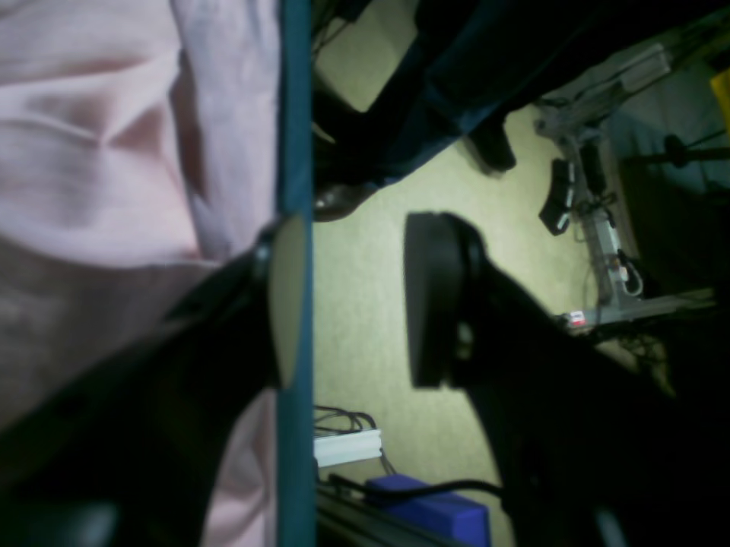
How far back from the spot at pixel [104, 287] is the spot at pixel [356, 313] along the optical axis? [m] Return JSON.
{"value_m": 0.99}
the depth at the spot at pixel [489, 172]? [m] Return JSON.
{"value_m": 1.58}
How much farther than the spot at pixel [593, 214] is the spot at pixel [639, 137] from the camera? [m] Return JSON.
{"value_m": 0.41}
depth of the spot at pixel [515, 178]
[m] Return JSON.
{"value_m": 1.67}
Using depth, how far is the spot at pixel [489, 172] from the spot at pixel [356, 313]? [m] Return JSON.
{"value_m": 0.84}
